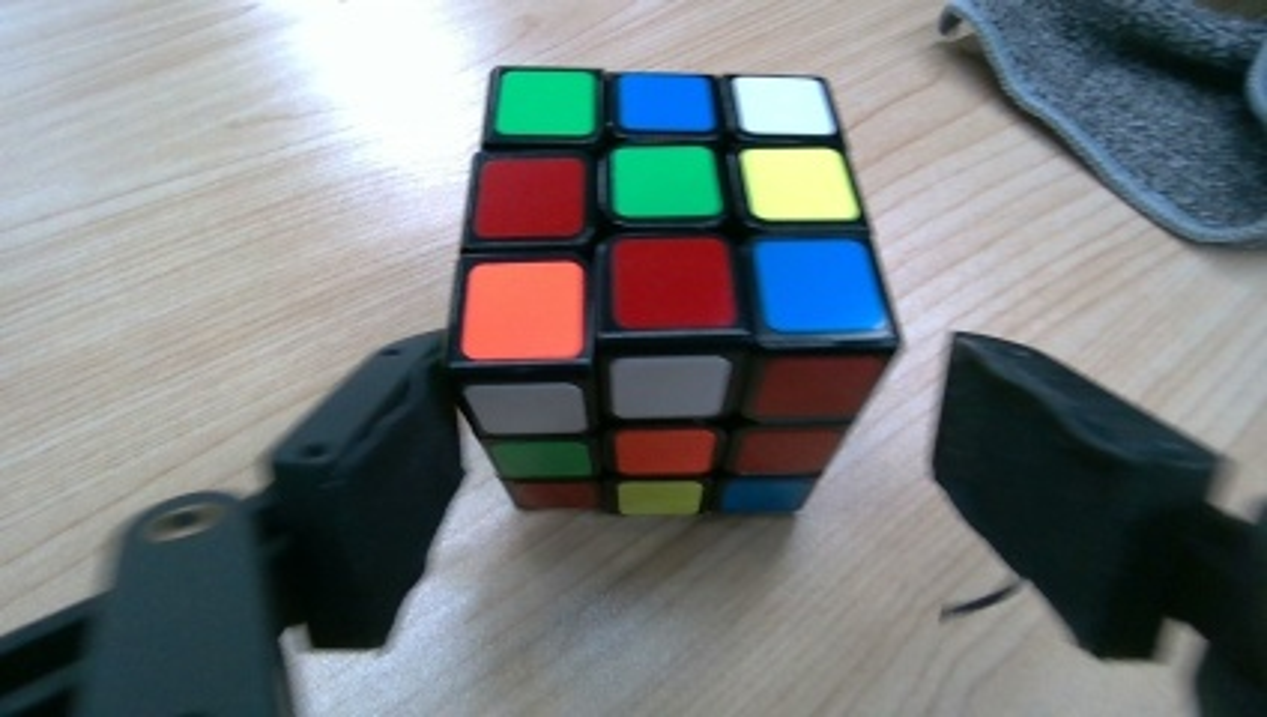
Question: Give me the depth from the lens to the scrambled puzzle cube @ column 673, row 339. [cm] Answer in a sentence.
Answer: The scrambled puzzle cube @ column 673, row 339 is at a depth of 8.0 cm.

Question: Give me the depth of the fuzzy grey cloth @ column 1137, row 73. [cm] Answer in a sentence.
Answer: The fuzzy grey cloth @ column 1137, row 73 is at a depth of 18.9 cm.

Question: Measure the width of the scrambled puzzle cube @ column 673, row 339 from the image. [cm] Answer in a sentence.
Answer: For the scrambled puzzle cube @ column 673, row 339, the width is 5.3 cm.

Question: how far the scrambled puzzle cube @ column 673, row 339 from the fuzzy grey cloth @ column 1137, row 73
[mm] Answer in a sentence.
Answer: The Euclidean distance from the scrambled puzzle cube @ column 673, row 339 to the fuzzy grey cloth @ column 1137, row 73 measures 198 mm.

